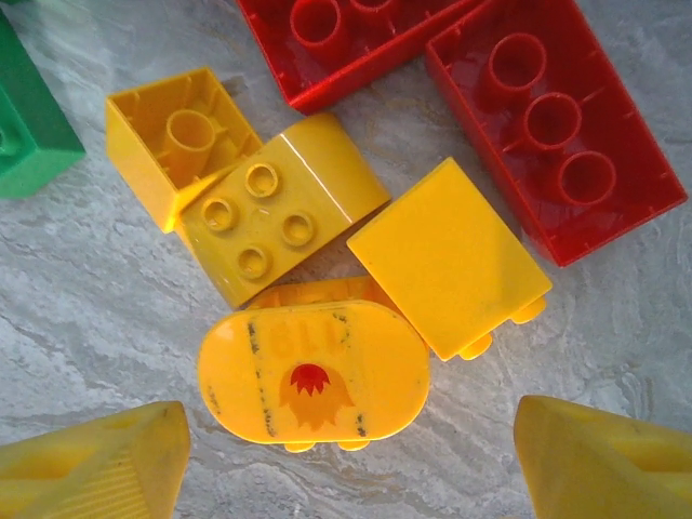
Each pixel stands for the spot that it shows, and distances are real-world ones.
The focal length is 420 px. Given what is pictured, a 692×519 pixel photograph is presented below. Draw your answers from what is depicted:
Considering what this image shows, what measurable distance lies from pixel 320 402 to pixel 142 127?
0.09m

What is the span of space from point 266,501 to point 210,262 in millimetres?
95

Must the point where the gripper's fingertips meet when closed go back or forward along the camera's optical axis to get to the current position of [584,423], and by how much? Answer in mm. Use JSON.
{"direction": "back", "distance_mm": 17}

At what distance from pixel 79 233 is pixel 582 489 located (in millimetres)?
165

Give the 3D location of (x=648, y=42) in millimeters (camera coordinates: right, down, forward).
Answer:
(80, -58, 111)

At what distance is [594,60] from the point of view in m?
0.10

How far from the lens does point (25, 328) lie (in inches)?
6.36

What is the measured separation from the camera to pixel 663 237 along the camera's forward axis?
11.9cm

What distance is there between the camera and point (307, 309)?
4.23 inches

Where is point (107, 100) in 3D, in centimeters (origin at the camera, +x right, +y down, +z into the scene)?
(-6.1, -4.1, 10.7)

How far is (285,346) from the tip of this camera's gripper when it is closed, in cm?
2.7

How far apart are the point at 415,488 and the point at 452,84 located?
0.422ft

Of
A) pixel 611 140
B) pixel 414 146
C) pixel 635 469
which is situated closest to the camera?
pixel 635 469

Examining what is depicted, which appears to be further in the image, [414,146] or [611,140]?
[414,146]

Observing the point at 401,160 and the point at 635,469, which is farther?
the point at 401,160

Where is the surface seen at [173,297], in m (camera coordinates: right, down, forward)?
(-0.061, 0.013, 0.148)

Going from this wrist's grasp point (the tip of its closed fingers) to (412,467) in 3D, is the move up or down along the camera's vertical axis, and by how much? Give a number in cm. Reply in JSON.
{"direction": "down", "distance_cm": 3.6}

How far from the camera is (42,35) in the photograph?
0.459ft

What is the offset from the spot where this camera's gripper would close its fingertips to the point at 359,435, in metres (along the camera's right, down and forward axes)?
(0.002, 0.011, 0.018)

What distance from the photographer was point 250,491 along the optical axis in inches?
6.17

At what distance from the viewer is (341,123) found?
128 mm

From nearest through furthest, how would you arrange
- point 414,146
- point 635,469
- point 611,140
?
point 635,469, point 611,140, point 414,146

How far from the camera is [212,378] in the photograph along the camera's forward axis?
114 millimetres

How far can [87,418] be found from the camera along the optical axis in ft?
0.54

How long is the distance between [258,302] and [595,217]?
92 millimetres

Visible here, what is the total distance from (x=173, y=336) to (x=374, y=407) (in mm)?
82
